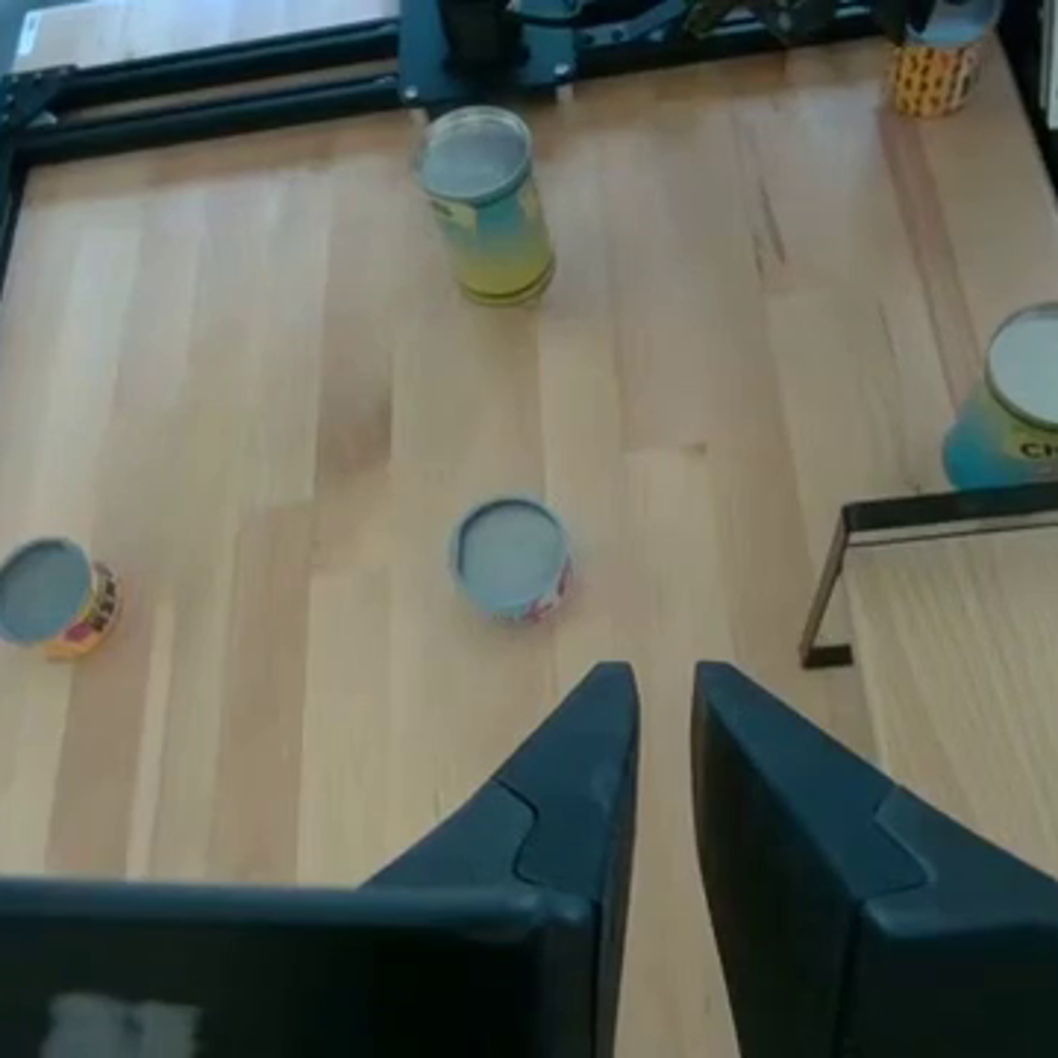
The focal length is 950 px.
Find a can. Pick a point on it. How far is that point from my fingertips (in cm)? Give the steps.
Where the fingertips would meet: pixel (657, 704), depth: about 11.0 cm
Can: pixel (480, 145), depth: about 53.8 cm
Forward = object depth - fingertip depth = 53.8 - 11.0 = 42.8 cm
Right of the fingertips: about -6.1 cm
Down from the fingertips: about -24.2 cm
Distance = sqrt(forward^2 + right^2 + down^2) = sqrt(42.8^2 + (-6.1)^2 + (-24.2)^2) = 49.5 cm
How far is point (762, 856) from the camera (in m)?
0.077
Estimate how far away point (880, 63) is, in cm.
66.3
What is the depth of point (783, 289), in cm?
59.5
